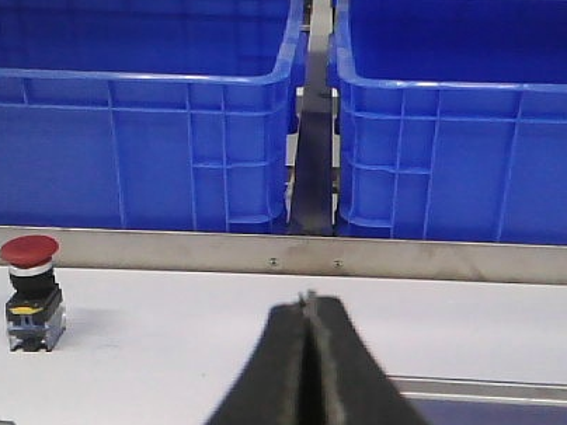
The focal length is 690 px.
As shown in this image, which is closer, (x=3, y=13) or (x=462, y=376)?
(x=462, y=376)

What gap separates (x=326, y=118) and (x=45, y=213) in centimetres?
36.2

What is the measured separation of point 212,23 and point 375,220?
0.36 metres

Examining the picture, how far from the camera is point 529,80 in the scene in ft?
2.69

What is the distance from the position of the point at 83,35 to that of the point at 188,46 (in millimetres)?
128

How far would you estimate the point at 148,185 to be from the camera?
0.60 m

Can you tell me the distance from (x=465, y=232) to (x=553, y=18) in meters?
0.34

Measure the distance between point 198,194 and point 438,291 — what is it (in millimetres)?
219

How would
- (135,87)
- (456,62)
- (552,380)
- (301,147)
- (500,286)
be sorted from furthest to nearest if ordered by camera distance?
(456,62) > (301,147) > (500,286) > (135,87) > (552,380)

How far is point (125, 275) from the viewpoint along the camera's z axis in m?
0.61

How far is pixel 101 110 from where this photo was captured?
560mm

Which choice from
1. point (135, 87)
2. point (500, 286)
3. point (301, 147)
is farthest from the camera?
point (301, 147)

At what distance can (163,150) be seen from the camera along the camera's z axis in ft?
1.90

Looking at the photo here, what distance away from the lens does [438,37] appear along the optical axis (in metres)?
0.80

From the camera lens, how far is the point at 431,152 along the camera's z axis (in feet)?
1.83

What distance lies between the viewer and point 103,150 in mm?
582

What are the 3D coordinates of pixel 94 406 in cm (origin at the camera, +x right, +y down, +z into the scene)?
(-11.8, 12.0, 44.6)

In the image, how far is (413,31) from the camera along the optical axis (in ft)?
2.63

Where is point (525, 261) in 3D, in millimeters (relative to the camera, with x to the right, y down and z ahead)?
(206, 42, 593)

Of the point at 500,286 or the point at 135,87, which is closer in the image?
the point at 135,87

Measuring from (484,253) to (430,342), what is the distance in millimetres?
118

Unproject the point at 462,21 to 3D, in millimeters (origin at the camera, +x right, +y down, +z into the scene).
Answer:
(209, -223, 793)

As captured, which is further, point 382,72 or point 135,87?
point 382,72
